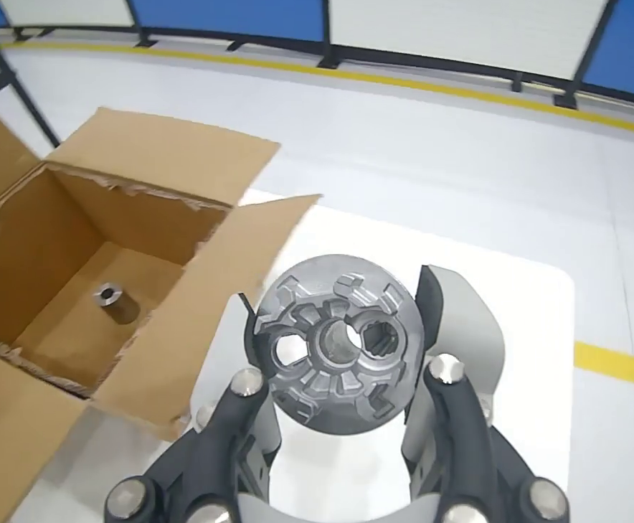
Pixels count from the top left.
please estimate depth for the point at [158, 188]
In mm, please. 435 millimetres
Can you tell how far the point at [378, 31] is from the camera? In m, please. 2.138 metres
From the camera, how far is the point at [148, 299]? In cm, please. 52.4 centimetres
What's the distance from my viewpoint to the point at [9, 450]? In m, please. 0.252 metres
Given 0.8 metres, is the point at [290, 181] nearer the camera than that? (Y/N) N
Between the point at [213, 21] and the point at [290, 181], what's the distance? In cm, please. 170.8 centimetres
